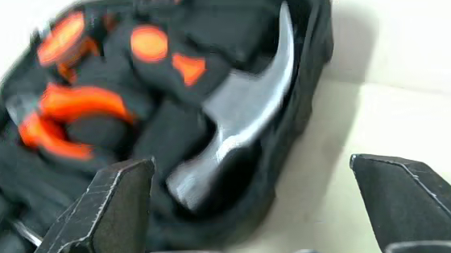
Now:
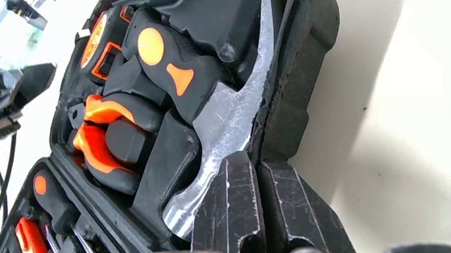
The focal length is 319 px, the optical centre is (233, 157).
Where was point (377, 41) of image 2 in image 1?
[332, 162]
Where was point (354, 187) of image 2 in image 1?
out of view
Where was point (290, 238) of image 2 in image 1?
on the gripper
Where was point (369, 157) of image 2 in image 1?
out of view
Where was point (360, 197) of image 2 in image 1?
out of view
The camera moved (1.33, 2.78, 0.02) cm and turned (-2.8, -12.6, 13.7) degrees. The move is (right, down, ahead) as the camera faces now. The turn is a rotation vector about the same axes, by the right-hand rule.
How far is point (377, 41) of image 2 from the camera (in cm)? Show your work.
Match in image 1: (332, 162)
Lens distortion: small
Without the rotation = (332, 162) rotated by (2.8, 12.6, -13.7) degrees = (412, 111)
Shift in y = 111 - 41 = 70 px
Pixels from centre = 111 - 157 = -46 px
Depth = (focal length * move down - pixels from centre * move ahead) / shift = (319 * 2.78 - (-46) * 0.02) / 70 = (886.82 - (-0.92)) / 70 = 887.74 / 70 = 12.7 cm
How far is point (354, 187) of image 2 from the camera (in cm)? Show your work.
Match in image 1: out of view, so can't triangulate
Estimated depth ~ 11.3 cm
